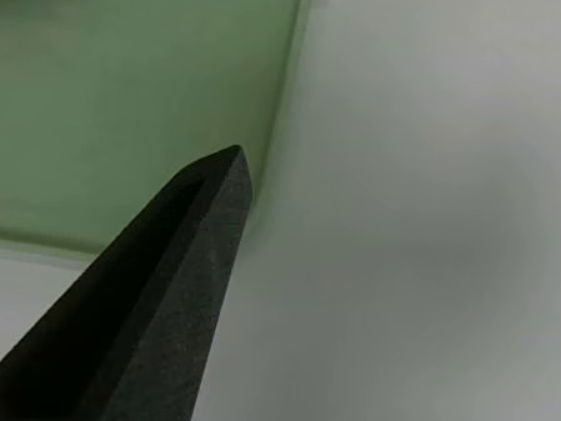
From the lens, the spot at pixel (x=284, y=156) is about 31.2 centimeters away.
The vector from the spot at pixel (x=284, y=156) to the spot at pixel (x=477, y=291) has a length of 8.8 centimeters.
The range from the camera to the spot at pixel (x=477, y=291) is 28.5 centimeters.
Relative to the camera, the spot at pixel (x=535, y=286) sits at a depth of 28.1 centimeters.
